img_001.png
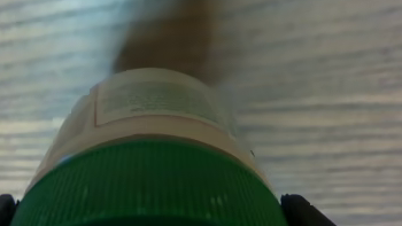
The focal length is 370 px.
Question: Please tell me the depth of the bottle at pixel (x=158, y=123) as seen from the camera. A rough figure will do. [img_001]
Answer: 8 centimetres.

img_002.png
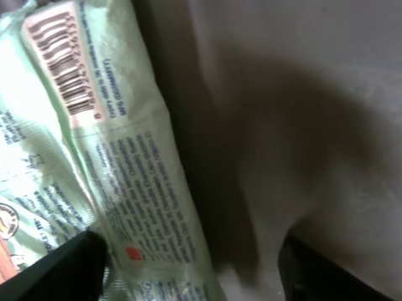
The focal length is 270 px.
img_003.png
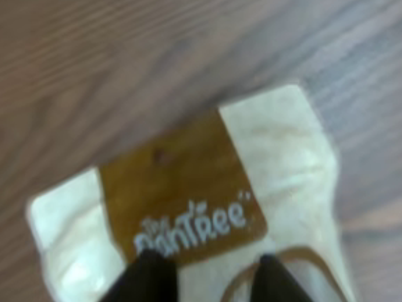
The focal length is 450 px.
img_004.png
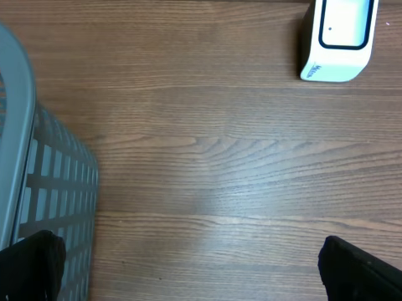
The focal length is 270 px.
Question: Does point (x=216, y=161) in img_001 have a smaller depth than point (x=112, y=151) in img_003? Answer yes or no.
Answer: Yes.

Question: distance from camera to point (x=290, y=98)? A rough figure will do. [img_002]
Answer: 8 centimetres.

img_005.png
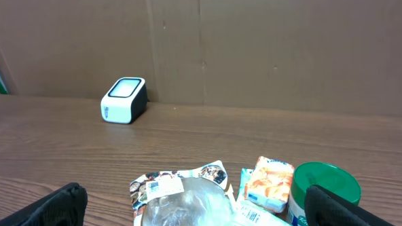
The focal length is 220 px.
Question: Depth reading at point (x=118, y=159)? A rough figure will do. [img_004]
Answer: 43 centimetres.

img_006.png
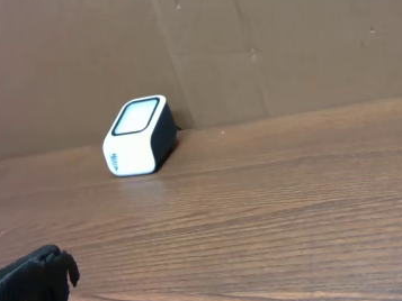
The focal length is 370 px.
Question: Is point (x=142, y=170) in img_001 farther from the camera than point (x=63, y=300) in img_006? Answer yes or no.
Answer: No.

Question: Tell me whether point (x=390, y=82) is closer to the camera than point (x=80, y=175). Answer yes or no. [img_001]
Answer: No.

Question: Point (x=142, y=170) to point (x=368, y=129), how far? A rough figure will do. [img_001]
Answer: 16 centimetres.

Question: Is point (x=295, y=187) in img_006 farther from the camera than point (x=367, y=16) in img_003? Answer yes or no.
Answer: Yes.

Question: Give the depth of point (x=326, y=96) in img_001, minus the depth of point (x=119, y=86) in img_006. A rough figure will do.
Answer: -55 centimetres.

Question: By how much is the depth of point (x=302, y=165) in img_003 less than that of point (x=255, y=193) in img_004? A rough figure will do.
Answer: 22 centimetres.

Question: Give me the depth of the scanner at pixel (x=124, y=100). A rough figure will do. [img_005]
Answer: 56 centimetres.

